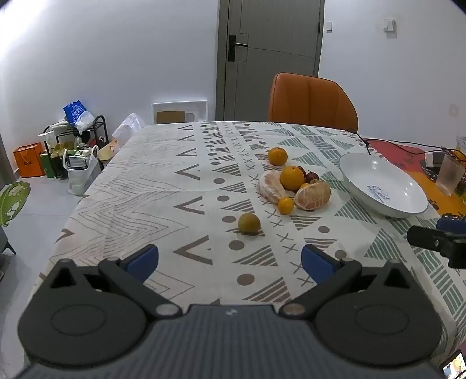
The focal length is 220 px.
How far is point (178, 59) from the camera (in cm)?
143.2
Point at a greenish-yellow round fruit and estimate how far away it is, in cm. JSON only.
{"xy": [249, 223], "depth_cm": 26.2}
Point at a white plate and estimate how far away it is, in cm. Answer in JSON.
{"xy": [408, 187], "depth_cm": 34.6}
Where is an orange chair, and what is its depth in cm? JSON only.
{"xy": [312, 101], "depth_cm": 87.6}
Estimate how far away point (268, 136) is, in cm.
53.1
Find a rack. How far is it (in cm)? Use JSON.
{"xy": [73, 146], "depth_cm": 151.7}
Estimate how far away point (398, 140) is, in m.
0.88
